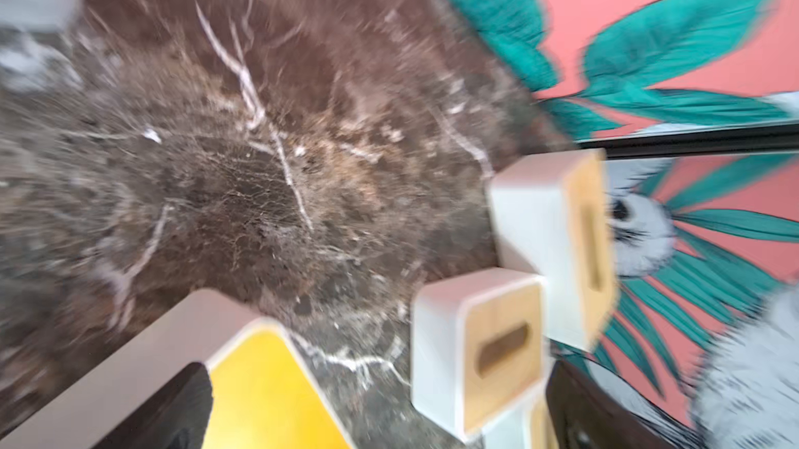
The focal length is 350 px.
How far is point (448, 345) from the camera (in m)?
0.31
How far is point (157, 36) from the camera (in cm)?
21.4
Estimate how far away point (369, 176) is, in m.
0.32
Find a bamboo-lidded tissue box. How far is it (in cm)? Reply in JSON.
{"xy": [546, 195], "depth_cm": 39.0}
